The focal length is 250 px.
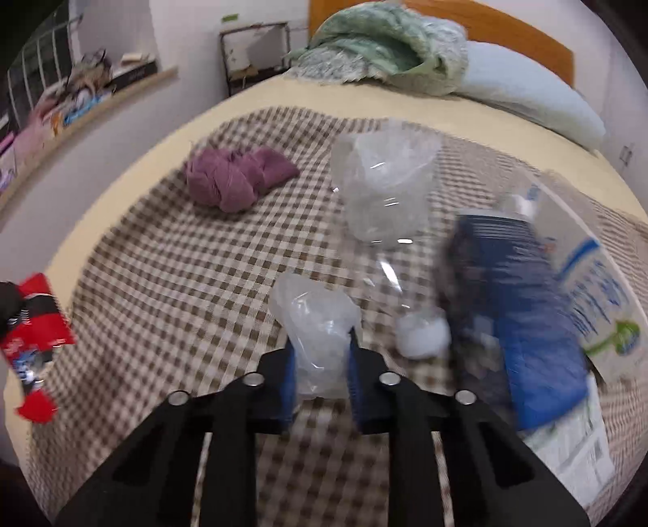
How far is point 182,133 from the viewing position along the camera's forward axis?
430 millimetres

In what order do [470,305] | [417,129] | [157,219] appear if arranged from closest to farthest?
[470,305] → [157,219] → [417,129]

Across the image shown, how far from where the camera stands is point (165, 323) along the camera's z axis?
163mm

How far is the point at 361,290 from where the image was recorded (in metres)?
0.18

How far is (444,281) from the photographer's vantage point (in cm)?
15.4

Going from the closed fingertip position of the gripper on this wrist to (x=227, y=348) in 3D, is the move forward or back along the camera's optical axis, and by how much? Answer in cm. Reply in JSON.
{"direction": "forward", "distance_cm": 2.4}

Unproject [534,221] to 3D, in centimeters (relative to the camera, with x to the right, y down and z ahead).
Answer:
(15.7, -3.5, 13.5)

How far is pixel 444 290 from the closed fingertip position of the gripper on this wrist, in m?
0.09

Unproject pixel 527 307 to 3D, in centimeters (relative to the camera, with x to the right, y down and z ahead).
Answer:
(10.2, 1.9, 9.3)

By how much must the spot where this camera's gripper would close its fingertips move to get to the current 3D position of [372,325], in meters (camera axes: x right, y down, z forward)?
(0.031, 0.001, 0.030)

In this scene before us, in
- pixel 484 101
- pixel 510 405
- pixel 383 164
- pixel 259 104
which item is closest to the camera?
pixel 510 405

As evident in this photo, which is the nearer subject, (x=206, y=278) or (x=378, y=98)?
(x=206, y=278)

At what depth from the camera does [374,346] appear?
5.93 inches

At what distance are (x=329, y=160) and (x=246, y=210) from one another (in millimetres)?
115

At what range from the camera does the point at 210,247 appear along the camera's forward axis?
0.678ft

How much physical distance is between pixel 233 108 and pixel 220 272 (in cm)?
53.5

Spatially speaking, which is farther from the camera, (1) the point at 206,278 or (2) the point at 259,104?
(2) the point at 259,104

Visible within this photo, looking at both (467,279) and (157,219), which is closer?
(467,279)

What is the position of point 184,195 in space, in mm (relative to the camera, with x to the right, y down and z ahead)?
(-148, -78, 228)

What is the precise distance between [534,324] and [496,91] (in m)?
0.95

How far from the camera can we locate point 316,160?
0.889 feet

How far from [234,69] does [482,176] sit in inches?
55.31

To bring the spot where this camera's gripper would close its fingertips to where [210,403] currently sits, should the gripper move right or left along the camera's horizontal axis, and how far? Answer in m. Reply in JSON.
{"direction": "left", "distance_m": 0.039}

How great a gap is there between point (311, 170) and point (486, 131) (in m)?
0.47

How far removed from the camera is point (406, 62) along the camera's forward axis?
0.49m

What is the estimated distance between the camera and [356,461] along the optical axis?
10.9 centimetres

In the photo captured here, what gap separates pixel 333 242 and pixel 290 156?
0.469 ft
